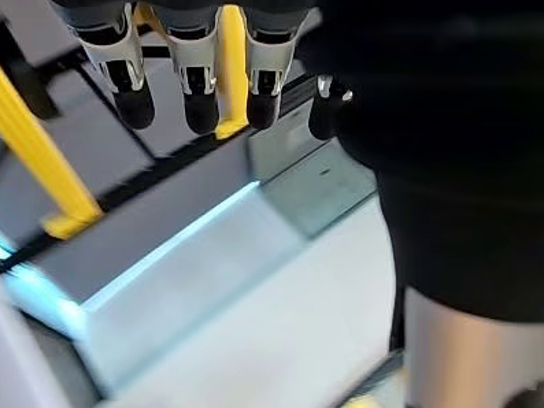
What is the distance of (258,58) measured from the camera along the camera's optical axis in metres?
0.17

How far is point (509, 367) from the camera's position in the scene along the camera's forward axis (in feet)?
0.22

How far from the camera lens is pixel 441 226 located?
6.3 cm

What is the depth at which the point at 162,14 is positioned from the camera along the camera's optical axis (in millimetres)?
136

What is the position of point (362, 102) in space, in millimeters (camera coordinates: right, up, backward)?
(13, 15, -66)

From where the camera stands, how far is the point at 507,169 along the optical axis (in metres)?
0.06

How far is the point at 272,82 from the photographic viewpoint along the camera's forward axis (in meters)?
0.19

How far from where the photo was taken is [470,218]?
0.198 ft

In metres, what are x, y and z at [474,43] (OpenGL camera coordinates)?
(0.023, 0.018, -0.053)

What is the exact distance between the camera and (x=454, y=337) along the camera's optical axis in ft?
0.23

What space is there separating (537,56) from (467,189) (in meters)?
0.02

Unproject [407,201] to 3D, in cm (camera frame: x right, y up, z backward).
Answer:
(1.9, 0.0, -6.6)

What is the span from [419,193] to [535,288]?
0.76 inches

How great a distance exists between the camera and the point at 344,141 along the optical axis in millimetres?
71
